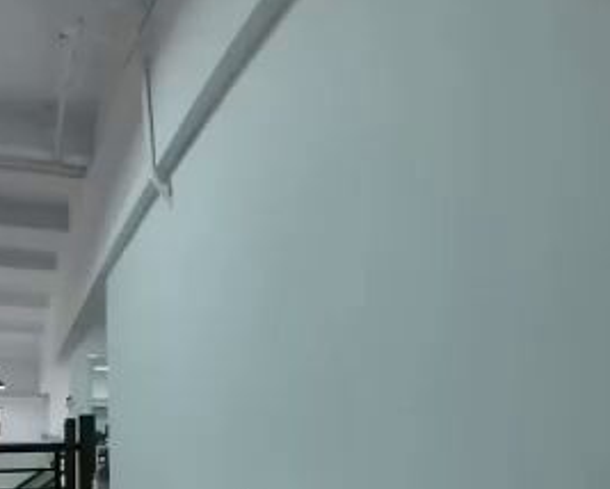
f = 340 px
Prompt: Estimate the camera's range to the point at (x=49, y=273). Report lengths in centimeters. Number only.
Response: 390.4

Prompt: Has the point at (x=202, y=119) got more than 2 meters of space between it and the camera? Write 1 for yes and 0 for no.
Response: 0

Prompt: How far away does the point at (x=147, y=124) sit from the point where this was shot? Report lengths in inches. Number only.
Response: 54.2

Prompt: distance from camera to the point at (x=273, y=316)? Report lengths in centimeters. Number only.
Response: 72.8

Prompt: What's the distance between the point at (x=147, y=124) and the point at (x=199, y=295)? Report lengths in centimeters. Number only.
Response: 85.4

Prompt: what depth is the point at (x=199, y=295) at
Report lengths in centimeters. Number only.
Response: 96.6

